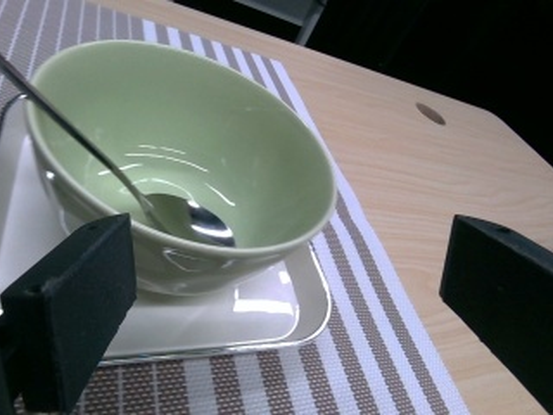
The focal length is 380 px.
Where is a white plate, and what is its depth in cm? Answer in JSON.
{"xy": [265, 315], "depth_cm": 18.2}
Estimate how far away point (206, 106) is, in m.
0.197
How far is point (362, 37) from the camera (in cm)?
244.0
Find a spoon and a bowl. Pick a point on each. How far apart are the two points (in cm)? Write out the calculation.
Spoon: at (185, 213), depth ≈ 17.8 cm
Bowl: at (208, 142), depth ≈ 20.4 cm
Gap across the image ≈ 3.9 cm
Depth gap = 20.4 - 17.8 = 2.6 cm
Straight-line distance = sqrt(gap across the image^2 + depth gap^2) = sqrt(3.9^2 + 2.6^2) = 4.7 cm
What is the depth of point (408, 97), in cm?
52.9
